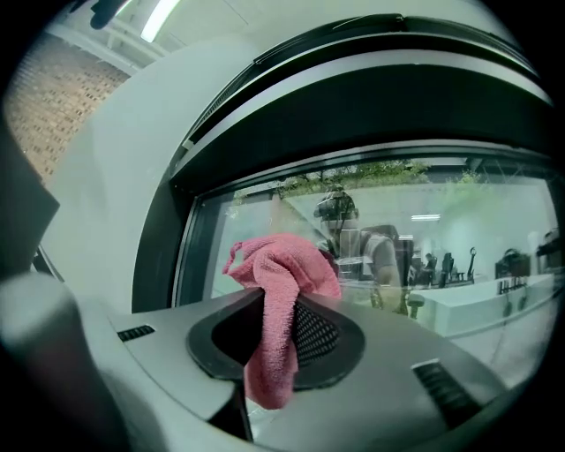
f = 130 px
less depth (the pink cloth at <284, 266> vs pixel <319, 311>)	pixel <319, 311>
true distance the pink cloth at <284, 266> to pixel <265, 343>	68 mm
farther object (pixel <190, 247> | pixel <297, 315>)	pixel <190, 247>
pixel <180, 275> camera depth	267 mm
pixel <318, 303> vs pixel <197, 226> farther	pixel <197, 226>
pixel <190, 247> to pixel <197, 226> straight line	58 mm
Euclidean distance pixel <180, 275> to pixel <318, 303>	335 mm
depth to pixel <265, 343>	85 mm
